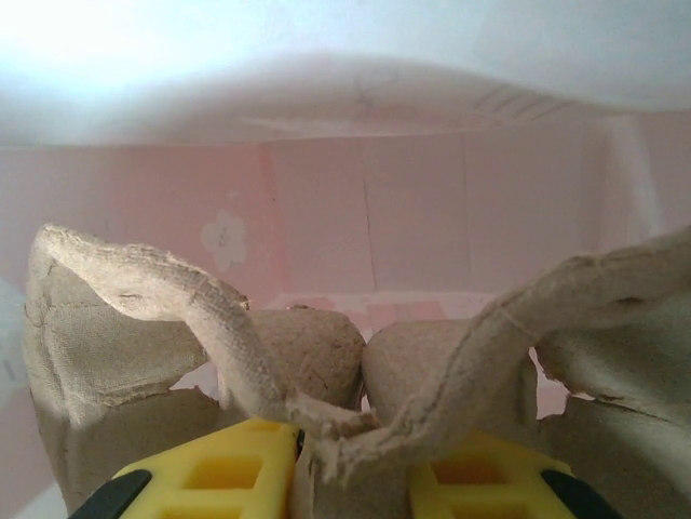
Tell me the distance from the camera to the spot at (127,471).
I'd estimate 6.3 centimetres.
Could you estimate how far the spot at (214,450) is from the camera?
Close to 7.0 centimetres.
Find the distance between the spot at (367,497) and the camera.
Around 6.2 centimetres.
Camera-to-spot at (358,480) range?
The spot at (358,480) sits about 6.0 centimetres away.
